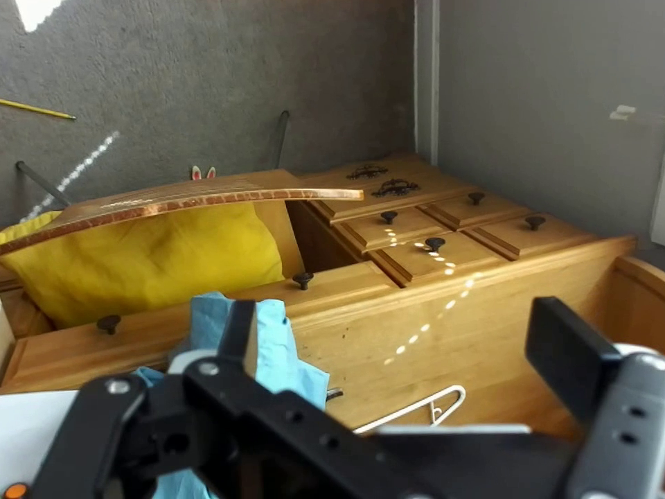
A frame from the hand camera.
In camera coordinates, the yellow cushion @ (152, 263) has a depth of 78.6 cm.
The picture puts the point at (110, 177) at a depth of 120.4 cm.
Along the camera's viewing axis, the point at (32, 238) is 45.5 cm out.
